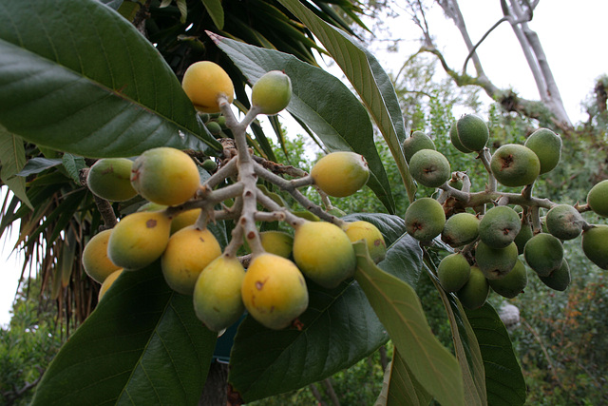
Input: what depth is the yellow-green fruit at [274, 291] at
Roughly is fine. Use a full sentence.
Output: The yellow-green fruit at [274, 291] is at a depth of 33 centimeters.
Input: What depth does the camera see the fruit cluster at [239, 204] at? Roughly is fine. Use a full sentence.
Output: The camera sees the fruit cluster at [239, 204] at a depth of 38 centimeters.
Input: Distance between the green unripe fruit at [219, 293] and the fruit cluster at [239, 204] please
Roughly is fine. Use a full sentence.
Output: The segment joining the green unripe fruit at [219, 293] and the fruit cluster at [239, 204] has a length of 7 centimeters.
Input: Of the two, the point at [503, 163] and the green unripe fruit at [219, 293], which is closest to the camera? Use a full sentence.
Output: Comparing the point at [503, 163] with the green unripe fruit at [219, 293], the nearer to the camera is the green unripe fruit at [219, 293].
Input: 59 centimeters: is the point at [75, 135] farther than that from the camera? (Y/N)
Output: N
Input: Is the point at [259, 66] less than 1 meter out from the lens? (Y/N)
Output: Y
